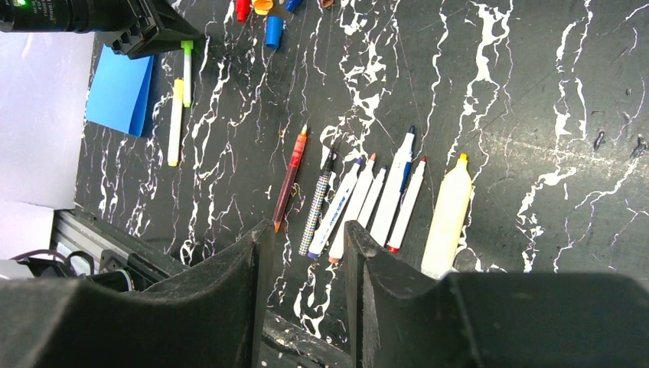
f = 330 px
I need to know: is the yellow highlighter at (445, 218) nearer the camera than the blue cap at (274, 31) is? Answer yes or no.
yes
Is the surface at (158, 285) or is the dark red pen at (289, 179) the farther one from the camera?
dark red pen at (289, 179)
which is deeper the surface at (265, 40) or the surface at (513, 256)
surface at (265, 40)
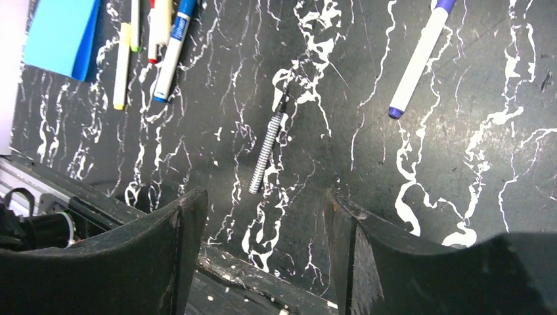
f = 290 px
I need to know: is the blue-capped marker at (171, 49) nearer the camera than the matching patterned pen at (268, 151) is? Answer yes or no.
no
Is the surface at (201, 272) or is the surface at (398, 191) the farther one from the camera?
surface at (201, 272)
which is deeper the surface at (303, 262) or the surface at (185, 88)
surface at (185, 88)
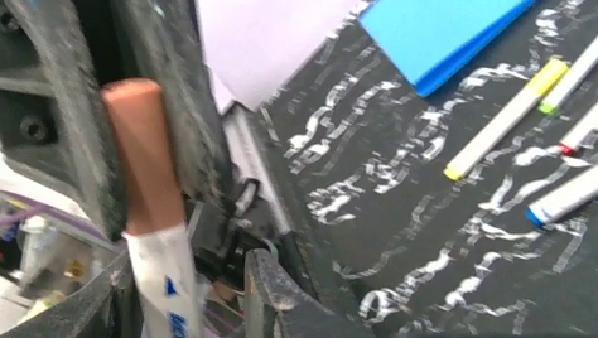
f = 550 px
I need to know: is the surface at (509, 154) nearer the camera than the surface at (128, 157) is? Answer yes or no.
no
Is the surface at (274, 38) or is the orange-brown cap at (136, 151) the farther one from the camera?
surface at (274, 38)
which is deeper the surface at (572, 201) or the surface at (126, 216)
surface at (572, 201)
